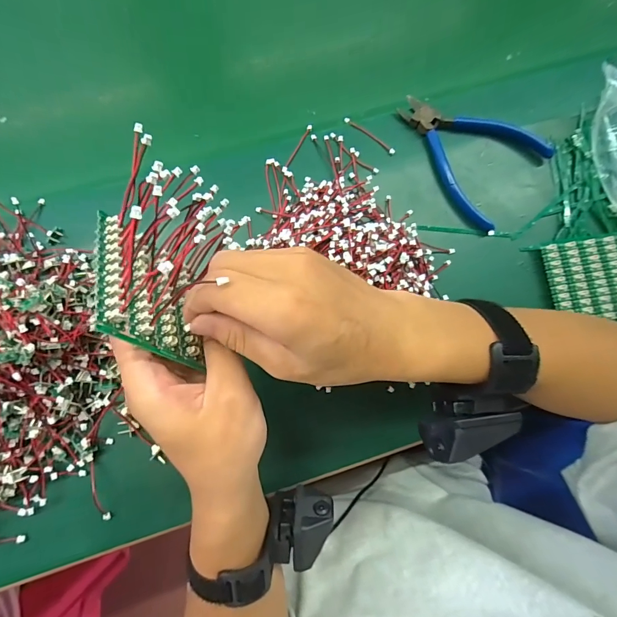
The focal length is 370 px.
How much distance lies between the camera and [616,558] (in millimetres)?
235

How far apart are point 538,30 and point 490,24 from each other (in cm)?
10.0

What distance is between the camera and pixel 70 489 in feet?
0.976

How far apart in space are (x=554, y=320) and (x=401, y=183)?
176 millimetres

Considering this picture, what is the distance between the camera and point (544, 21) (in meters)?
0.642

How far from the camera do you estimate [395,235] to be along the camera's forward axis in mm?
314

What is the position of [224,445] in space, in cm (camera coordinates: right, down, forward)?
(-4.4, 7.2, 19.7)

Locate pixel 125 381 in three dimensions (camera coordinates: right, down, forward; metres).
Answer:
(-0.097, 0.039, 0.197)

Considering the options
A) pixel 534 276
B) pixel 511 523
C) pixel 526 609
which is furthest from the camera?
pixel 534 276

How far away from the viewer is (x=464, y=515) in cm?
35.2

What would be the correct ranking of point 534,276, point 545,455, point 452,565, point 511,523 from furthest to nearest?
1. point 545,455
2. point 534,276
3. point 511,523
4. point 452,565

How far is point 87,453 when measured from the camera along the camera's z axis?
11.55 inches

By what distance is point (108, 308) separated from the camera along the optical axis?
0.177 m

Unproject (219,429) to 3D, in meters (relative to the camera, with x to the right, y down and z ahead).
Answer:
(-0.047, 0.064, 0.196)

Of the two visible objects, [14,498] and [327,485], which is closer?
[14,498]

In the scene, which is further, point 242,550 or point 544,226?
point 544,226

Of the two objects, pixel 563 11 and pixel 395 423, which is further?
pixel 563 11

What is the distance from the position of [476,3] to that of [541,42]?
16.2 cm

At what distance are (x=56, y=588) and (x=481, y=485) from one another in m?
0.822

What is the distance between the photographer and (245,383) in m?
0.209

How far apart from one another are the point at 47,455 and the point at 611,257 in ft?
1.665

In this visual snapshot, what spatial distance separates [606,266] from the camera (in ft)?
1.105

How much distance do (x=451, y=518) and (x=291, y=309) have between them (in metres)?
0.314
